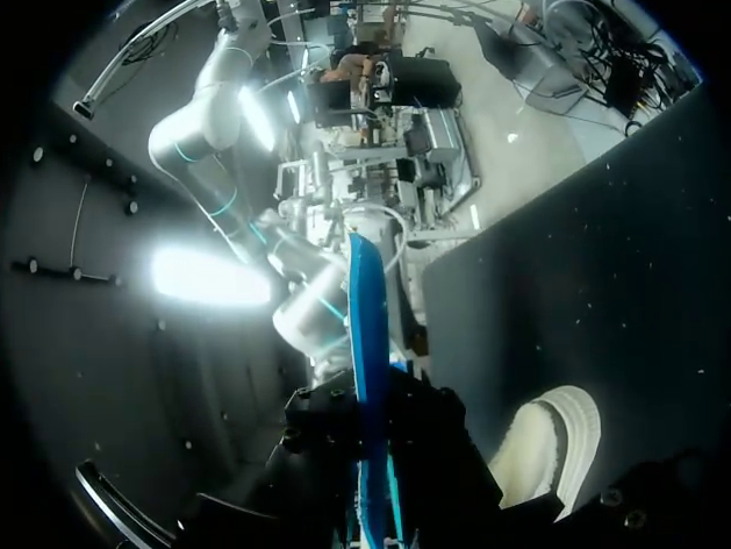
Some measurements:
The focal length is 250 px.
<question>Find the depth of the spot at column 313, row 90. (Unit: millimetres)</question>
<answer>~1580 mm</answer>
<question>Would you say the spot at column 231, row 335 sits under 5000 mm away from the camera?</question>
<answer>yes</answer>
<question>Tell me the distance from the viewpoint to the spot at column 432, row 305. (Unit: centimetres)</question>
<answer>~58.7 cm</answer>
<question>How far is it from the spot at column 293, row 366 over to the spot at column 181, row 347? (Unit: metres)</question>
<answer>~3.707 m</answer>
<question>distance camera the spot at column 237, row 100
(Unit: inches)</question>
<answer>~13.2 in</answer>
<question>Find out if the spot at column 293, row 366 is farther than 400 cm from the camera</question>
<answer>yes</answer>
